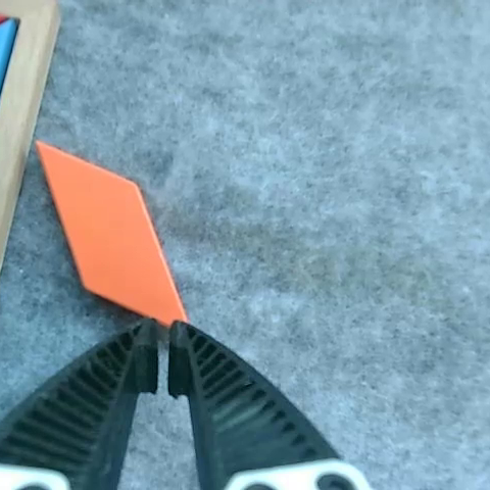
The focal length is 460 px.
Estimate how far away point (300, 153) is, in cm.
15.7
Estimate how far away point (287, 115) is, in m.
0.160
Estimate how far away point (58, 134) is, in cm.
15.1
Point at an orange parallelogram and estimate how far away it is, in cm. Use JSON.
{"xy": [120, 264], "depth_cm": 13.4}
